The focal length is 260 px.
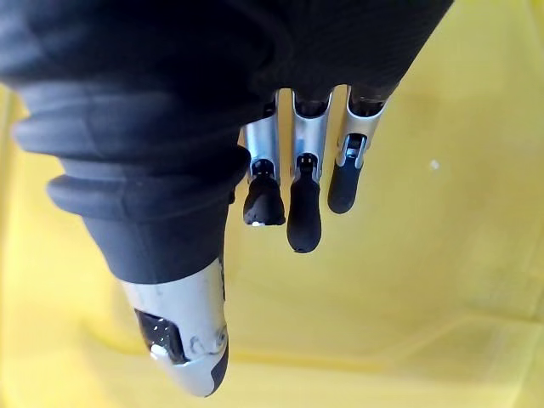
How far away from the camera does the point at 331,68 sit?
63mm

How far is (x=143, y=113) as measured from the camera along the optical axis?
4.3 cm

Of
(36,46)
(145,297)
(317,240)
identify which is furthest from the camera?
(317,240)

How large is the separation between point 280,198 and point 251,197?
0.044 feet

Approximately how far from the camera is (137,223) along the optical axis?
53mm

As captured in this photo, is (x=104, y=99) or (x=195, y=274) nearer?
(x=104, y=99)

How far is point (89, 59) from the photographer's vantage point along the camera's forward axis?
0.038 m

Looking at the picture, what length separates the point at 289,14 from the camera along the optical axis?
4.8cm

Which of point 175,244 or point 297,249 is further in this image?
point 297,249

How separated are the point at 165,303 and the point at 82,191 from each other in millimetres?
31

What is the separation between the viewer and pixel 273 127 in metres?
0.118

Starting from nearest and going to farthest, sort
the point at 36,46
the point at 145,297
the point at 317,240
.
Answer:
the point at 36,46 < the point at 145,297 < the point at 317,240

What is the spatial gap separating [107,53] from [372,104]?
9.4 cm

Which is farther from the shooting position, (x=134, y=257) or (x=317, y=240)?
(x=317, y=240)

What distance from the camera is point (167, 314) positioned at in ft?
0.208

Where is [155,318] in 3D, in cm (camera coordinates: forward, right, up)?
(6.3, -2.8, -2.6)

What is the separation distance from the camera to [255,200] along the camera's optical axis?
115 millimetres

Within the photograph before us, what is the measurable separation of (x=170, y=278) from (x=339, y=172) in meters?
0.100

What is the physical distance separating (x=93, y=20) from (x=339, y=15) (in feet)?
0.136

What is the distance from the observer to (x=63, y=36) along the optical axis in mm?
36

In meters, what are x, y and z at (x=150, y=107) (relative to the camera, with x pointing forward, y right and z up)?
(0.043, -0.020, 0.018)

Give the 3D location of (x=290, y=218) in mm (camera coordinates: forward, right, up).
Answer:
(124, 12, -2)
